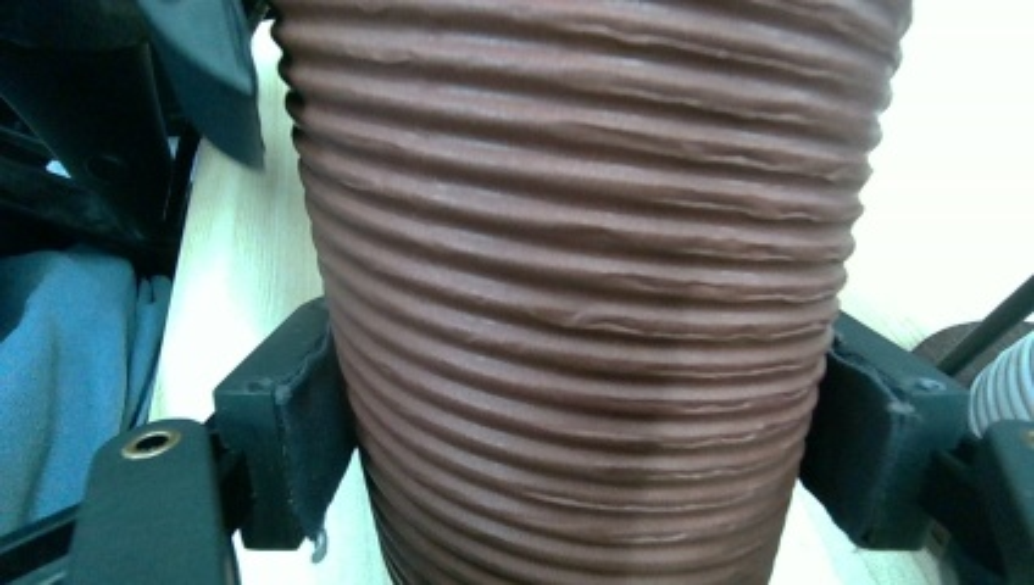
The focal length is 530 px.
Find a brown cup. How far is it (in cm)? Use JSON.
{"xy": [586, 169], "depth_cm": 4.5}
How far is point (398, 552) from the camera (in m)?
0.073
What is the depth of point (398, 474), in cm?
6.6
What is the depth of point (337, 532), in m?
0.181
